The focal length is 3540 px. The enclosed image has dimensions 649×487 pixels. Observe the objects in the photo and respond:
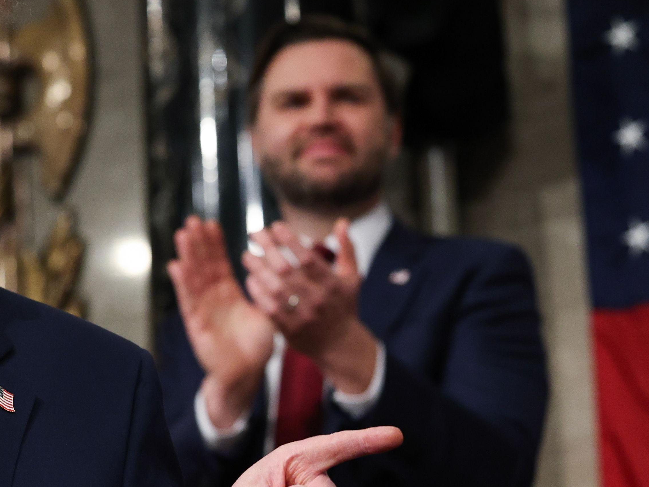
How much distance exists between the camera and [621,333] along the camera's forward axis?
1129 cm

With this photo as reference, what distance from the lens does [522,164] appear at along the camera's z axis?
39.2ft

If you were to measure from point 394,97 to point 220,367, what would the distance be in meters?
1.41

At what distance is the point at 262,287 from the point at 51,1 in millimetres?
7039

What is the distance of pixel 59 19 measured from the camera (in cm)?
1358

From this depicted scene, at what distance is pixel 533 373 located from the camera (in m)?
7.47

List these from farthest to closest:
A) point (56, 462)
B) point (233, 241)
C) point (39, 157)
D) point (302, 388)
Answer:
point (39, 157) → point (233, 241) → point (302, 388) → point (56, 462)

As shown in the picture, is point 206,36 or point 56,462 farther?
point 206,36

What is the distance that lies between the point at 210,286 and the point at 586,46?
450 cm

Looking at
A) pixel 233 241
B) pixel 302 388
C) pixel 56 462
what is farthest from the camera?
pixel 233 241

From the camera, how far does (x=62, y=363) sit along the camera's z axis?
174 inches

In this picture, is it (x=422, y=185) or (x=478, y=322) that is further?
(x=422, y=185)

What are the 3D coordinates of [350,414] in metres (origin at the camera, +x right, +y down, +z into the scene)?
(0.05, 0.33, 6.82)

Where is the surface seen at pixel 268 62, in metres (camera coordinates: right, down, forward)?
(-0.13, -0.43, 8.34)

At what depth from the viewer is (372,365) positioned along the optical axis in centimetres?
676

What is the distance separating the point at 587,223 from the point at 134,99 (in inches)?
98.0

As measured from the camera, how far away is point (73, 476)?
4.15 meters

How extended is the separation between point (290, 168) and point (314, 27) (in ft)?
1.73

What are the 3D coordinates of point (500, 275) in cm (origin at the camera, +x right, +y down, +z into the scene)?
(38, 7, 757)

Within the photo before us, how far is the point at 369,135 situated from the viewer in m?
8.00

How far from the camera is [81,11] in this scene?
13.5 metres

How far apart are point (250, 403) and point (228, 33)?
3956mm

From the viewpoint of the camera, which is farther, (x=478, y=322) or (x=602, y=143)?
(x=602, y=143)
